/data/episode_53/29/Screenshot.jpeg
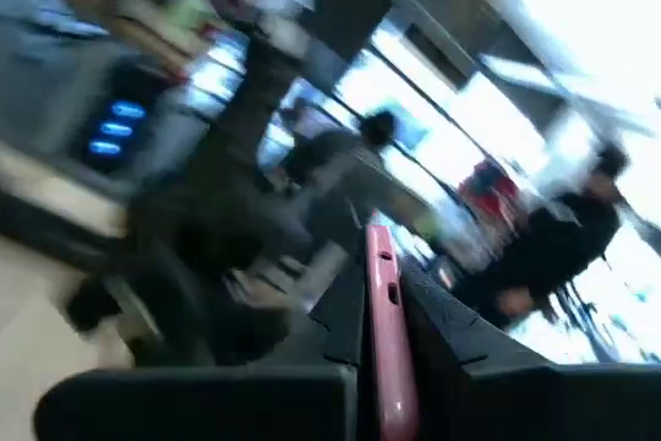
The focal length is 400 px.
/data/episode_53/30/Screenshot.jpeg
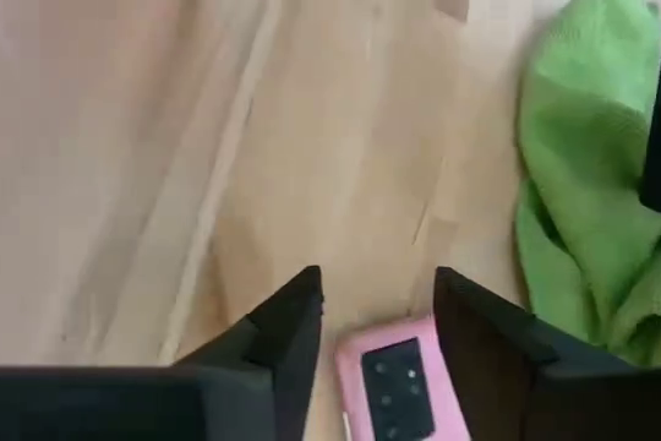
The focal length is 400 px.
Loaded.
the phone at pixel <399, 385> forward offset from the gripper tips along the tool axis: 3 centimetres
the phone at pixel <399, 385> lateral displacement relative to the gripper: right: 1 centimetre
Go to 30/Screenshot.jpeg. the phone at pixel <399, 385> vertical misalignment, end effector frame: down: 6 centimetres
